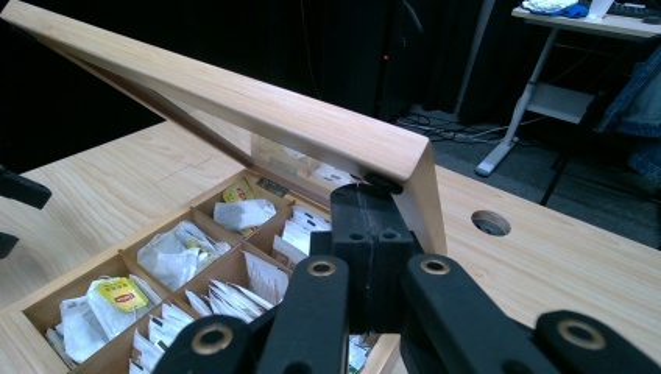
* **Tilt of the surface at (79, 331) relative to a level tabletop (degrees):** 10
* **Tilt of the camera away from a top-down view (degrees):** 54
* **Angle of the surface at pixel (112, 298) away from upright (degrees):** 59
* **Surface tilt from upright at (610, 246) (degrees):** 90
